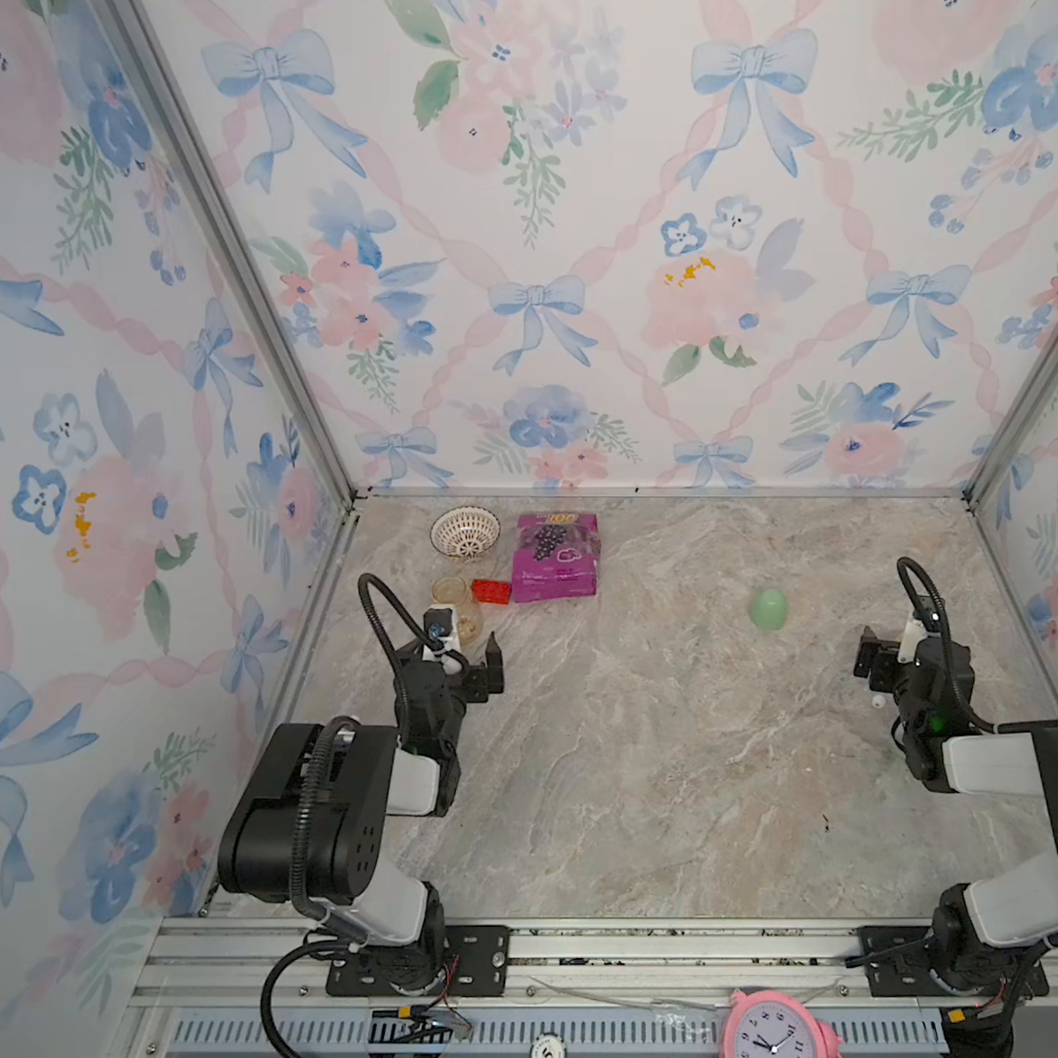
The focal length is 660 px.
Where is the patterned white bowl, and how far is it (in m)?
(464, 532), 1.154 m
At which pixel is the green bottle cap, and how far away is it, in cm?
(769, 609), 104.4 cm
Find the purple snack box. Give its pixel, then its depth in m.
(556, 555), 1.054 m
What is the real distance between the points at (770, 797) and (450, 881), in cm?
42.3
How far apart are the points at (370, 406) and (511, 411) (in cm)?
23.9
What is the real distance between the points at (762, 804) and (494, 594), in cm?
51.6
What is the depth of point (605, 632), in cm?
104.5
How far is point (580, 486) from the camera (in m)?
1.271
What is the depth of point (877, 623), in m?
1.060
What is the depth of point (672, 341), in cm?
104.4
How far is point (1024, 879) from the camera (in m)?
0.576
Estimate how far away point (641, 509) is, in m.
1.221
